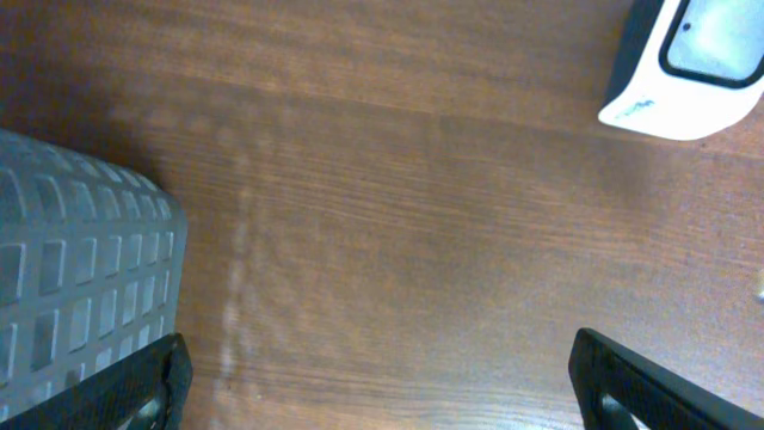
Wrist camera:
Distance from the claw tips to the grey basket at (93, 226) is estimated at twenty centimetres.
